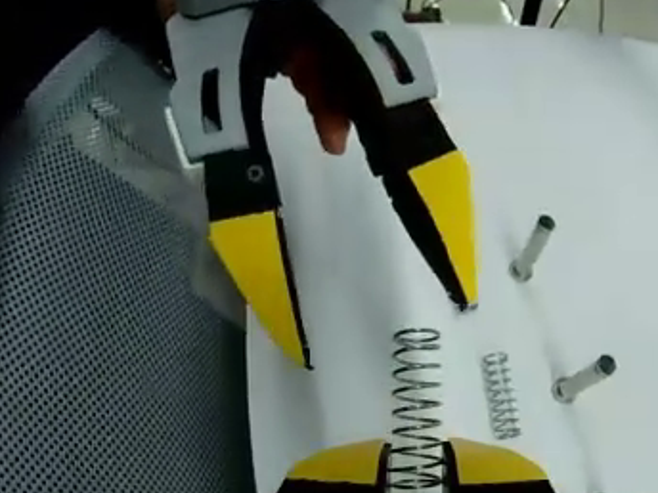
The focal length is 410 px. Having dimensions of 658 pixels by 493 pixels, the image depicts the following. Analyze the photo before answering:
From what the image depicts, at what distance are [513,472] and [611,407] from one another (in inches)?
7.12

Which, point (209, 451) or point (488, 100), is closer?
point (209, 451)

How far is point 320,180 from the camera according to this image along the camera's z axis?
32.2 centimetres

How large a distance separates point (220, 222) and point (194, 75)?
0.05m

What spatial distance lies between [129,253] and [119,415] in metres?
0.09

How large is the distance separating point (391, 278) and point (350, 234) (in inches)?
1.81

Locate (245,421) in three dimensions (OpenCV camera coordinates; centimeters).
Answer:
(-6.2, 12.0, 26.1)

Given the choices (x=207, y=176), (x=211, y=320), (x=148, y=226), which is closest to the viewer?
(x=207, y=176)

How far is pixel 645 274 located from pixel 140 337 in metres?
0.35

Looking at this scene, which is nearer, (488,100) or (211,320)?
(211,320)

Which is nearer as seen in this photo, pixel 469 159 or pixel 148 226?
pixel 148 226

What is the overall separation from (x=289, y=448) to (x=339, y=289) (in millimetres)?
107

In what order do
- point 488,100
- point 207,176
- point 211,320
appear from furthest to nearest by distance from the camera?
point 488,100
point 211,320
point 207,176

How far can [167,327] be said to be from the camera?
0.23m

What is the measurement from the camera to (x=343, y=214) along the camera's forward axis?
0.986 feet

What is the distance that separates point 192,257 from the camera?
271 mm

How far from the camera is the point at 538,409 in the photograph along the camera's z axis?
0.20 metres

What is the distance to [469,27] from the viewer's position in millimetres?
450

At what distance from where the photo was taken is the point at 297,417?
8.82 inches

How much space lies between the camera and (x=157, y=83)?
259 millimetres

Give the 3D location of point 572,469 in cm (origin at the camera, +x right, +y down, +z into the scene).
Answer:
(13.7, 13.1, 17.8)

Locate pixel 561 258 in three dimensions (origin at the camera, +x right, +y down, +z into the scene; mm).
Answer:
(165, 7, 256)

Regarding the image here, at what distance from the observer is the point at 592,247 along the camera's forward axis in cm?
25.8
